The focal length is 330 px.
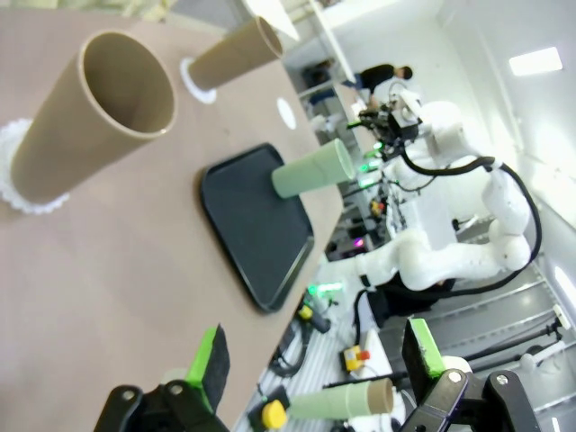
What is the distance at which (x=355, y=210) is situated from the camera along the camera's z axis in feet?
8.989

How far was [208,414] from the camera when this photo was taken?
84 mm

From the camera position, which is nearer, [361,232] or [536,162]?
[361,232]

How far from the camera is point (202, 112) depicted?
0.537 m

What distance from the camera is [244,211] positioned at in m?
0.568

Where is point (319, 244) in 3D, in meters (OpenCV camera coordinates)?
(0.080, 0.059, 0.832)

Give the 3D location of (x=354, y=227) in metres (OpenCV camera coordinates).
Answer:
(0.558, 0.052, 2.725)

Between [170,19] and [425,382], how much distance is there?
2.658 m

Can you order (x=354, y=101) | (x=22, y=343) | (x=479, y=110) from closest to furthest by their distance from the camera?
(x=22, y=343) → (x=354, y=101) → (x=479, y=110)

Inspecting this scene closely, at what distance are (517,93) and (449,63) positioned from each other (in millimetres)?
1381

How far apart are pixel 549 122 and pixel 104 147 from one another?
3.788 meters

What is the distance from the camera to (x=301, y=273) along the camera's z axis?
2.255 feet

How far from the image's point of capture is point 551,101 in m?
2.349

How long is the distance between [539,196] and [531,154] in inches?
20.41

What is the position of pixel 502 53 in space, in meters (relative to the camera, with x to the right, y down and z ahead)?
(2.483, -1.933, 2.860)

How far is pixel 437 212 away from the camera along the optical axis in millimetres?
2393

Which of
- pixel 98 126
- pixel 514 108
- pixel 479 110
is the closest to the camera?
pixel 98 126

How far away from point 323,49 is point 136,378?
4.513 meters

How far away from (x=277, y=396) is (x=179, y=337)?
0.450m

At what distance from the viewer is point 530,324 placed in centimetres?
276.2

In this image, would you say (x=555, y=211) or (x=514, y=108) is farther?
(x=514, y=108)

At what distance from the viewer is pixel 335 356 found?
1.063 meters

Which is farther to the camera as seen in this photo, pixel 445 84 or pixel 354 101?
pixel 445 84
